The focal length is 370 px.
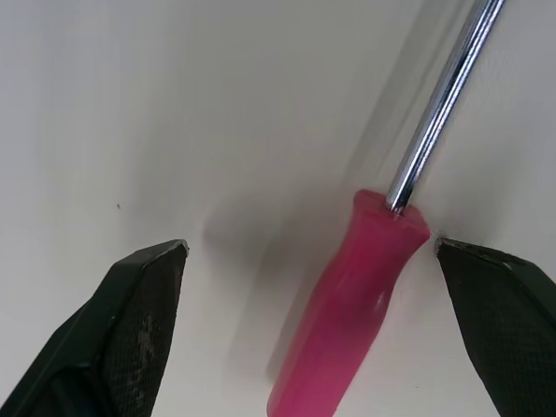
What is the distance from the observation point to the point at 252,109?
92mm

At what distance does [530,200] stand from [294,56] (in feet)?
0.225

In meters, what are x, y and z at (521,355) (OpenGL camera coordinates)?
(0.045, -0.027, -0.066)

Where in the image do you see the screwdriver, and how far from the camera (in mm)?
(340, 316), 93 mm

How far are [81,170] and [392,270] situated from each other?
3.47 inches

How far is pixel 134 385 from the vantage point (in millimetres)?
64

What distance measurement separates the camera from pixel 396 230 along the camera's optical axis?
83 millimetres

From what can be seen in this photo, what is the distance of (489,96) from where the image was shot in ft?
0.272

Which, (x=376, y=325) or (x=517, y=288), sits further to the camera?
(x=376, y=325)

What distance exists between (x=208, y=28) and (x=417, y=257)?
7.9cm

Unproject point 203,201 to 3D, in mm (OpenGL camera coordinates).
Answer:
(-21, 2, -103)

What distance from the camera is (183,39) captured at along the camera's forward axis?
8.7 centimetres

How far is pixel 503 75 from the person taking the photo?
0.265 feet

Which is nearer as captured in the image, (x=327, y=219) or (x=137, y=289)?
(x=137, y=289)

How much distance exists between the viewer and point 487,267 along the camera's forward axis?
77 millimetres

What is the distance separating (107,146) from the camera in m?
0.100

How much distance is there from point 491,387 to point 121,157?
105 millimetres
